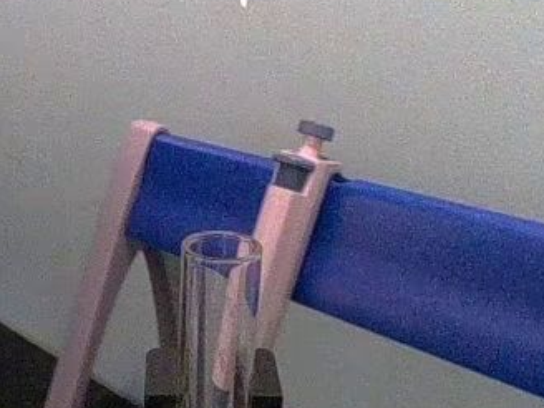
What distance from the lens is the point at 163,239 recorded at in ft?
1.28

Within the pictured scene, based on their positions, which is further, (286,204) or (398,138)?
(398,138)

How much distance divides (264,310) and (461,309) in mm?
88

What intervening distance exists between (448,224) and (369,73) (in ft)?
0.52

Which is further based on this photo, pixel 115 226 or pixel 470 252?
pixel 115 226

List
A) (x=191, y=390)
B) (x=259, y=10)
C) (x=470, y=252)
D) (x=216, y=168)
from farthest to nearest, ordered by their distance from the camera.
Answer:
(x=259, y=10), (x=216, y=168), (x=470, y=252), (x=191, y=390)

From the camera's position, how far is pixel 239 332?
0.14 meters

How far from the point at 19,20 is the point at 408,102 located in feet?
1.34

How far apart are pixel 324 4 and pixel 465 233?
0.21 metres

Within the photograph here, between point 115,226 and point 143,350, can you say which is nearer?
point 115,226

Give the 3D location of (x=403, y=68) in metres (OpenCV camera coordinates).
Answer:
(0.082, -0.086, 0.425)

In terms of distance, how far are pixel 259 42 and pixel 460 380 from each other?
0.868ft

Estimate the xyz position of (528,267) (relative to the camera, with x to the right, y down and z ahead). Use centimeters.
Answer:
(10.5, 2.6, 28.9)

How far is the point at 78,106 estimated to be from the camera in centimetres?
59.2

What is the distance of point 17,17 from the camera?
0.62m

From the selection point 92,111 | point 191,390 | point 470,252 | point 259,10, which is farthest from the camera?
point 92,111

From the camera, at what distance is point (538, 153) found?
391 mm

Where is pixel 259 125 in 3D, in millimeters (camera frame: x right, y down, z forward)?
(-10, -59, 489)

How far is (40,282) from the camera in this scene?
65.4 cm

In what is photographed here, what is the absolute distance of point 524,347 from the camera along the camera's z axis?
0.29 metres

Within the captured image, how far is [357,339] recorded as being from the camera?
18.43 inches

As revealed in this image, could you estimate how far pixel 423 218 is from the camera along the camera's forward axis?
0.32 meters

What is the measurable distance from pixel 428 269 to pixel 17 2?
0.50 m
